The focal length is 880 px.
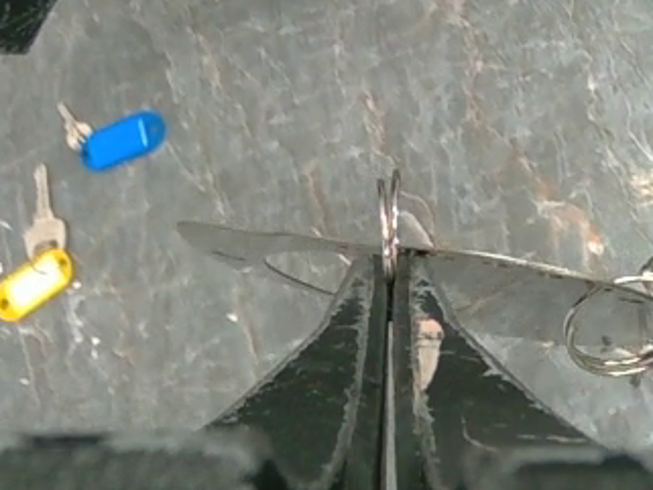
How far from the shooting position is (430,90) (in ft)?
1.333

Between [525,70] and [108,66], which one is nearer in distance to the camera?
[525,70]

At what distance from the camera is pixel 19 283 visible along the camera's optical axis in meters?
0.464

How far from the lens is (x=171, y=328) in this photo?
43.3 cm

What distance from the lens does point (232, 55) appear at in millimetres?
448

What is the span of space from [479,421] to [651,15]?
1.118 feet

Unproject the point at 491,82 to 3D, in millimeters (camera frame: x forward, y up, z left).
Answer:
(396, 75, -76)

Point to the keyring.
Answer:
[389,224]

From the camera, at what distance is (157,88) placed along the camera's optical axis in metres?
0.461

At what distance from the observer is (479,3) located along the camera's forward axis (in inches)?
15.95

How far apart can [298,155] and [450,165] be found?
0.076 meters

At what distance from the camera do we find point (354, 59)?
1.390 ft

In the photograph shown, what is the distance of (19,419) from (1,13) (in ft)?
0.741

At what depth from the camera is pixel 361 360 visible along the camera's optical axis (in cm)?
10.0

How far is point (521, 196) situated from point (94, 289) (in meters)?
0.217

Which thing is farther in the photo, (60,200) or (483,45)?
(60,200)

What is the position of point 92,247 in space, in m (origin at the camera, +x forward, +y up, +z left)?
(0.457, 0.000, 0.117)

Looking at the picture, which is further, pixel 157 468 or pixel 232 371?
pixel 232 371
